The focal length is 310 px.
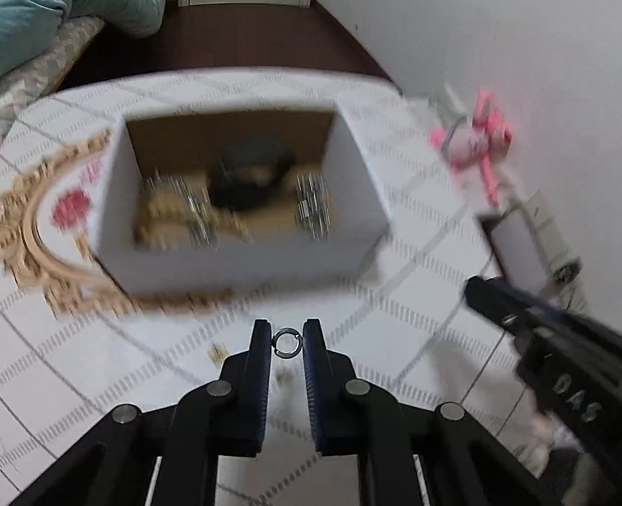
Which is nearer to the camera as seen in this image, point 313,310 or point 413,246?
point 313,310

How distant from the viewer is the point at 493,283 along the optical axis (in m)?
0.15

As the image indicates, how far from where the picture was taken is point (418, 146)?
1.143 feet

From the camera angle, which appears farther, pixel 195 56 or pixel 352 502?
pixel 195 56

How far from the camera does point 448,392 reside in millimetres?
212

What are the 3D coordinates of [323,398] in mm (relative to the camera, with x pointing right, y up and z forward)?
(4, -37, 73)

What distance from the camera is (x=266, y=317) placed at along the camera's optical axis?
21.3 centimetres

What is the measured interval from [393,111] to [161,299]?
36.0cm

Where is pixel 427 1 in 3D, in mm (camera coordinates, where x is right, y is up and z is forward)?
(450, 898, 782)

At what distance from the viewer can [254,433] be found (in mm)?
61

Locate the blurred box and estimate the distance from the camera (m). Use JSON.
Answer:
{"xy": [231, 253], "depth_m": 0.167}

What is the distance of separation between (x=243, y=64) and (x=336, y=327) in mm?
1308

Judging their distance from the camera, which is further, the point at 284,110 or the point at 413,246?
the point at 413,246

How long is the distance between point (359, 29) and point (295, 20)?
507 mm

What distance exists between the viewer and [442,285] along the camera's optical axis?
25.9cm

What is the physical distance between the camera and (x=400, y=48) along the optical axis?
1039 millimetres

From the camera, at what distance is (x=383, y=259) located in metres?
0.26

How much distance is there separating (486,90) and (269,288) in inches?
33.92
